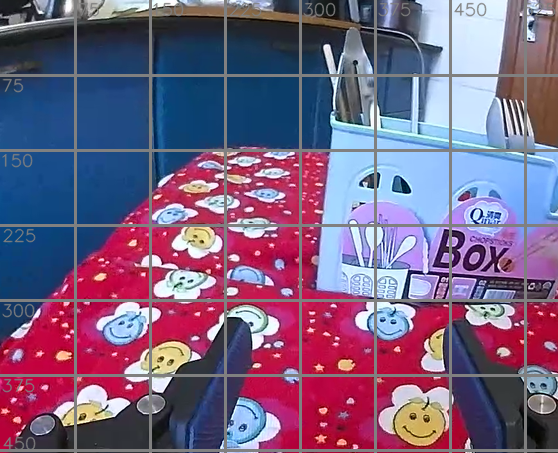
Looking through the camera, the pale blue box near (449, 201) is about 22.1 centimeters away.
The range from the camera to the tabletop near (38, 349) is 19.5 centimeters.
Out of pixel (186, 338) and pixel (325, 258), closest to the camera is pixel (186, 338).
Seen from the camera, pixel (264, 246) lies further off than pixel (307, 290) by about 5.9 centimeters.
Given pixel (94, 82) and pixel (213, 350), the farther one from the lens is pixel (94, 82).
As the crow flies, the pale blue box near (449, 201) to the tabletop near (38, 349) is 26.2 centimeters.
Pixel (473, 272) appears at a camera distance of 23.7 centimeters.
